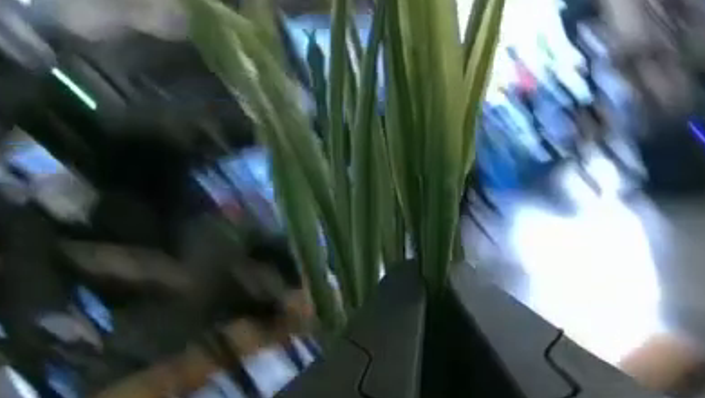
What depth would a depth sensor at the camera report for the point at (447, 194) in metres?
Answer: 0.10
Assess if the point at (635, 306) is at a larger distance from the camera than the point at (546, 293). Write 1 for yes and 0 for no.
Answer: 0
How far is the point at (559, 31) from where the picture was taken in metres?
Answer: 3.84
